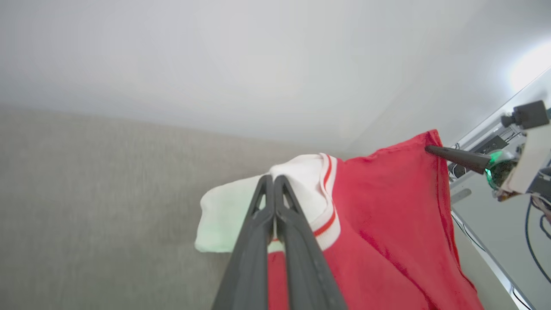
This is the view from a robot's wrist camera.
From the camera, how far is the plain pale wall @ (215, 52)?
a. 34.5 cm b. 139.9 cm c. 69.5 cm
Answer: a.
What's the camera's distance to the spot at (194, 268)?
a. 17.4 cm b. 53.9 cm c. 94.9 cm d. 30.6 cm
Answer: a.
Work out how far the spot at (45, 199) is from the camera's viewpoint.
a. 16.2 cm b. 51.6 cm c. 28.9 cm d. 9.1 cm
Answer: a.
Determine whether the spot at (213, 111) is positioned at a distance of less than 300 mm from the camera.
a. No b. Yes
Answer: a.
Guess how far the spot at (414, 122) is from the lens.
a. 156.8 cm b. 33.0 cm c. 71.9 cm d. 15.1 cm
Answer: c.
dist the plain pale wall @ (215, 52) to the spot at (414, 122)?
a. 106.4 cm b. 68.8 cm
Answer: b.
